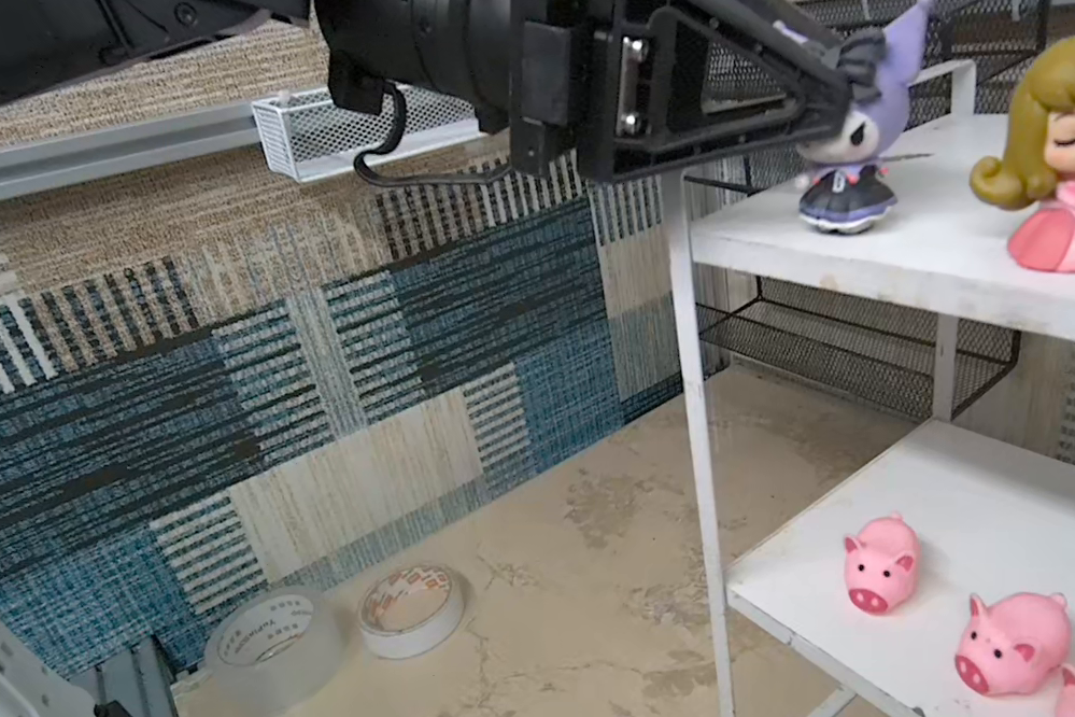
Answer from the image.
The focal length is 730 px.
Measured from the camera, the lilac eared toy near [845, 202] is 24.7 cm away.
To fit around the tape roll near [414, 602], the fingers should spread 9.1 cm.
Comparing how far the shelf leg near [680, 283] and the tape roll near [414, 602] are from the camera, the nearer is the shelf leg.
